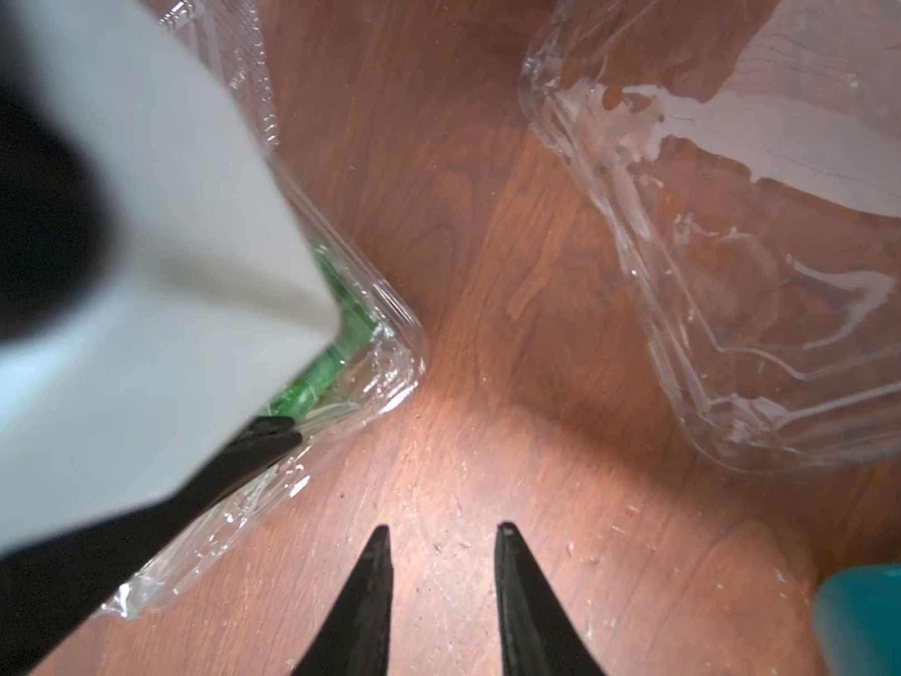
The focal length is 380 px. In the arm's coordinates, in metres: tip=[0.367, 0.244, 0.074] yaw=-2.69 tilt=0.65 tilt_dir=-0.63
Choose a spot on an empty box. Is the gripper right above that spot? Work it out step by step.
Empty box: pixel (774, 263)
Spot straight below the gripper: (506, 488)
Gap right in the image ≈ 0.092 m
Gap up in the image ≈ 0.077 m
Image right, in the arm's axes = (cos(yaw), sin(yaw)) = (cos(-2.69), sin(-2.69)) = (-0.900, -0.436)
Image up, in the arm's axes = (-sin(yaw), cos(yaw)) = (0.436, -0.900)
Move = gap right * image right + gap up * image up = 0.092 * (-0.900, -0.436) + 0.077 * (0.436, -0.900) = (-0.049, -0.109) m
Target = tip + move = (0.367, 0.244) + (-0.049, -0.109) = (0.318, 0.135) m
Distance to move = sqrt((-0.049)^2 + (-0.109)^2) = 0.120 m
Lined up (within 0.02 m)? 0.120 >= 0.02, so no
